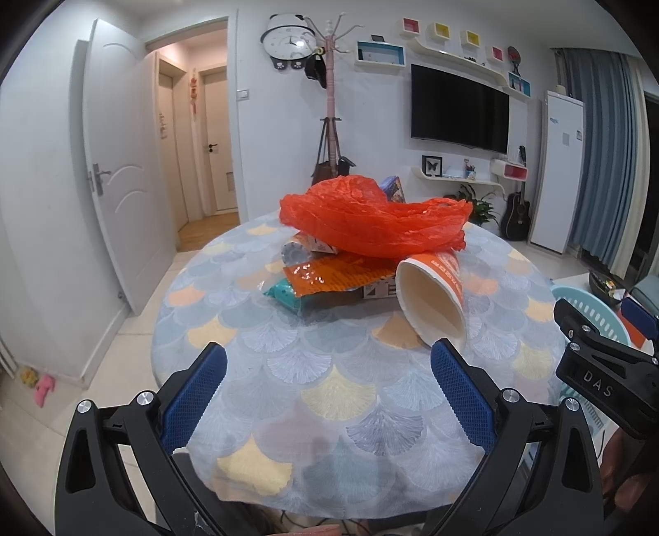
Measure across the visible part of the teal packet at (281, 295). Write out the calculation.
Actual span ≈ 4.2 cm
Edge pixels: (273, 284), (294, 313)
Span in the image = √((294 - 273)² + (313 - 284)²) = 36 px
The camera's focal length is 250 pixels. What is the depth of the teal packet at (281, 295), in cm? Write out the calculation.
Depth = focal length × actual span / span in the image = 250 × 4.2 / 36 = 29.2 cm
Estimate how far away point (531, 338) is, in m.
0.227
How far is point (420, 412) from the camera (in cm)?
17.9
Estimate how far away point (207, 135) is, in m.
2.788
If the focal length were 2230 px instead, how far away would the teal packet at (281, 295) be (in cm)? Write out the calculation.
Depth = focal length × actual span / span in the image = 2230 × 4.2 / 36 = 260.2 cm
